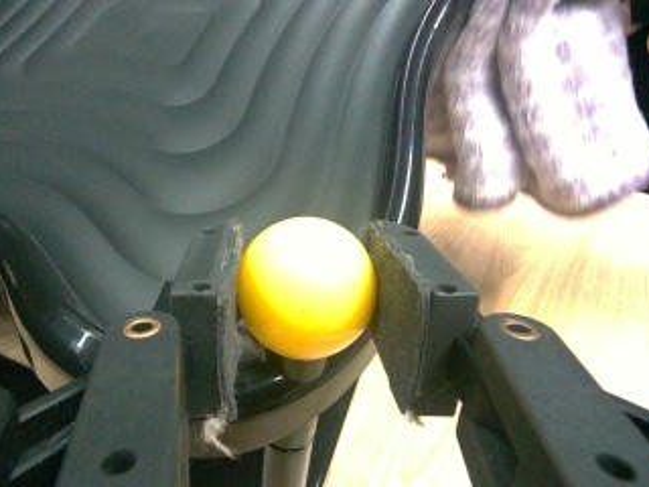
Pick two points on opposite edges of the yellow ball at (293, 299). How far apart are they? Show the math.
Actual size ≈ 3.1 cm
Opposite edges: (253, 338), (356, 240)
Size in the image = √((356 − 253)² + (338 − 240)²) = 142 px
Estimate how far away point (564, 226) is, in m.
0.388
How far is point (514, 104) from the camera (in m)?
0.206
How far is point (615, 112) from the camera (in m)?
0.197
